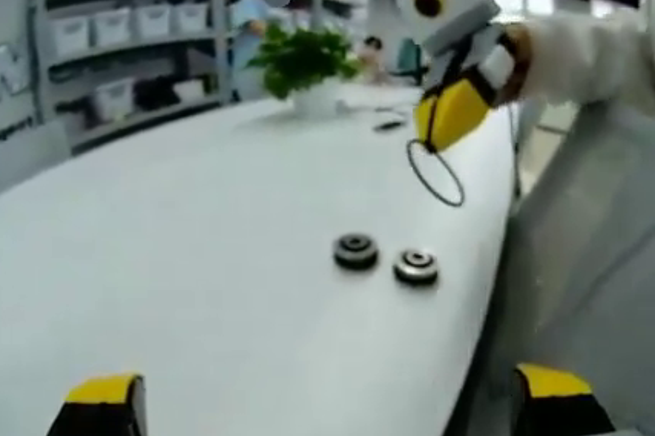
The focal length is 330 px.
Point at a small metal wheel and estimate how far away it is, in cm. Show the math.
Pixel: (356, 254)
Edges: (333, 252), (378, 252)
Size in pixels = 378 - 333 = 45 px
Actual size ≈ 4.1 cm
Depth = focal length · actual size / size in pixels = 330 · 4.1 / 45 = 30.1 cm
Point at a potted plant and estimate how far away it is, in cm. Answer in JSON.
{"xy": [302, 62], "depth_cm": 86.0}
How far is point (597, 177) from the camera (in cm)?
23.0
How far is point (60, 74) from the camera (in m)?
1.70
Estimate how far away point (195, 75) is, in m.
2.69
